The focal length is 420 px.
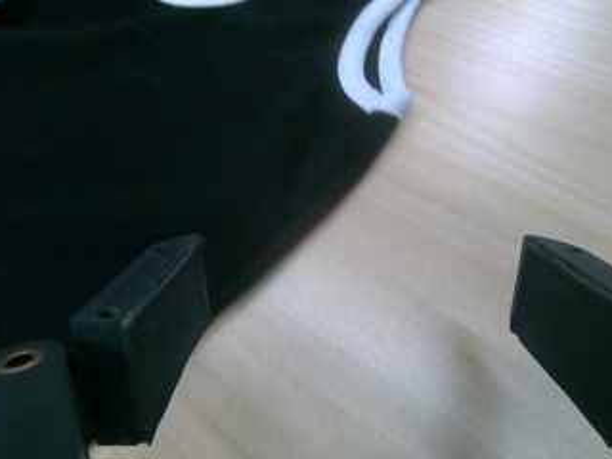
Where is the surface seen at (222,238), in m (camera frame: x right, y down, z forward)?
(-0.028, 0.003, 0.143)

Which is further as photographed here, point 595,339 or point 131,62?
point 131,62

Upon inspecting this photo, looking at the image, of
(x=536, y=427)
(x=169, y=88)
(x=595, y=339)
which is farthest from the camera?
(x=169, y=88)

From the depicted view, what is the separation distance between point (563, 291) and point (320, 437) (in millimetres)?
73

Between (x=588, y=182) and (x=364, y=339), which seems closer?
(x=364, y=339)

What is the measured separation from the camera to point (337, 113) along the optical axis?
168 mm

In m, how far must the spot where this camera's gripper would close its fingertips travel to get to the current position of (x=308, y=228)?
0.036

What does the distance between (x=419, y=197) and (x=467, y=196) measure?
0.058 feet

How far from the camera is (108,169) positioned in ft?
0.527

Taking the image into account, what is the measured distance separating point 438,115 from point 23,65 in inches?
7.39

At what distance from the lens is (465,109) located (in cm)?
17.1

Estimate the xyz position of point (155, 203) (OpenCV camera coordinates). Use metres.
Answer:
(-0.054, -0.009, 0.152)

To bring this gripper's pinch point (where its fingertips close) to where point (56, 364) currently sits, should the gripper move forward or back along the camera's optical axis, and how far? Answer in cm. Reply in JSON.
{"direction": "back", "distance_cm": 5.3}

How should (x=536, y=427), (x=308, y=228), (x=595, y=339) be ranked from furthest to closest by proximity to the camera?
(x=308, y=228), (x=536, y=427), (x=595, y=339)

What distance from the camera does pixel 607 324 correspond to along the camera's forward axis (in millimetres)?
67

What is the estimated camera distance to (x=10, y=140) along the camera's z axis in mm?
171

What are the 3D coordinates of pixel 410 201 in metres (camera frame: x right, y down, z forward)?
(0.038, -0.010, 0.150)

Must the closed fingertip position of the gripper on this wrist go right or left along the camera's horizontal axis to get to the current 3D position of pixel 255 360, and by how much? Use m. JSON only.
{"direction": "left", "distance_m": 0.028}

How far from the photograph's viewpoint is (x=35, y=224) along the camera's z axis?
5.90 inches

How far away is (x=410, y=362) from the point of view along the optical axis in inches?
4.80

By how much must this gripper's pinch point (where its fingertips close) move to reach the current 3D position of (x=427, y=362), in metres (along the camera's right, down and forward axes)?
(0.023, 0.033, 0.010)

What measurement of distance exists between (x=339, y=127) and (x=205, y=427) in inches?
4.54

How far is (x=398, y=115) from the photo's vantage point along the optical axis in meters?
0.168

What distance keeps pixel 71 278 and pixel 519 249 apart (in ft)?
0.490

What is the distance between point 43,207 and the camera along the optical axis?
0.153 meters

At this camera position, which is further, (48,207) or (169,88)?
(169,88)

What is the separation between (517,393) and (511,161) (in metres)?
0.086
